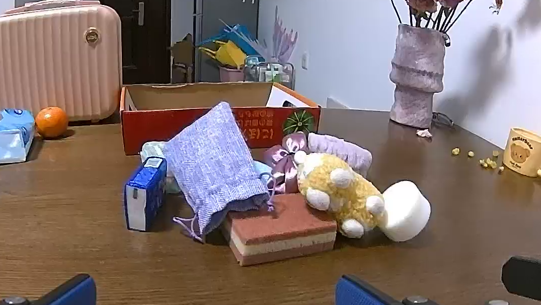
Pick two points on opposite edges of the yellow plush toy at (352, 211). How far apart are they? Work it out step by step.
Real size ≈ 5.9 cm
Edges: (345, 235), (364, 178)
Size in pixels = √((364 − 345)² + (235 − 178)²) = 60 px
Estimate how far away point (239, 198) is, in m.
0.34
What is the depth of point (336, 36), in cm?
162.8
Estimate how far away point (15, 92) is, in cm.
64.5
